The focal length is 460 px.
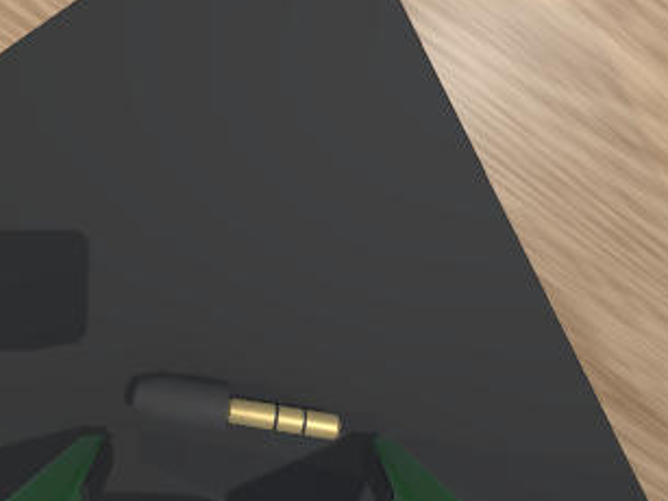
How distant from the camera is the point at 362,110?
117 mm

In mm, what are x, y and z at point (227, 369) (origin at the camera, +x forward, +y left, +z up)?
(123, 31, -33)

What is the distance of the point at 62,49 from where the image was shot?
0.10 meters

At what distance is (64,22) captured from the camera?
10.0 cm

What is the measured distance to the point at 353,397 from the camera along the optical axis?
131 millimetres

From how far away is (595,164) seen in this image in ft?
0.67

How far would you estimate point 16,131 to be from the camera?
102 millimetres

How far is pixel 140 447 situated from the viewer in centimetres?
12.3

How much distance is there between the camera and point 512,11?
0.613 feet
